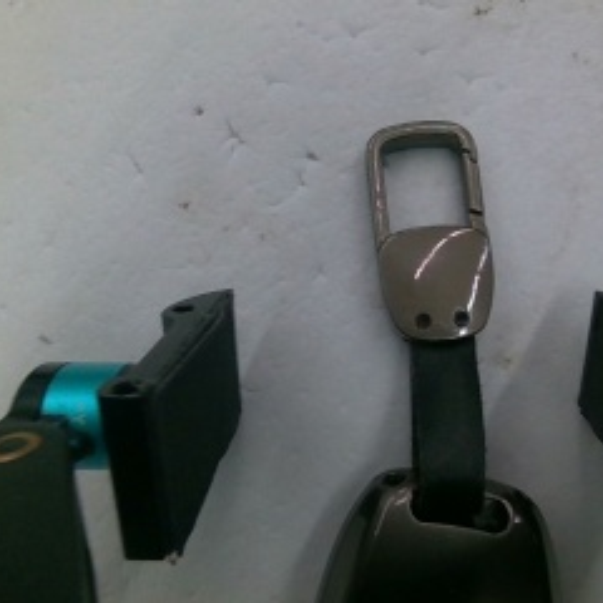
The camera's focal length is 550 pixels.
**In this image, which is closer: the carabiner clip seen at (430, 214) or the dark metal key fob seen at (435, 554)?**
The dark metal key fob

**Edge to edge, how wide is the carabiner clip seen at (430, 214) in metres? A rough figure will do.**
0.02 metres

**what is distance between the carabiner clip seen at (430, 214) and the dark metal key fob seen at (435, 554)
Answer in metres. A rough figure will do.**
0.06 metres

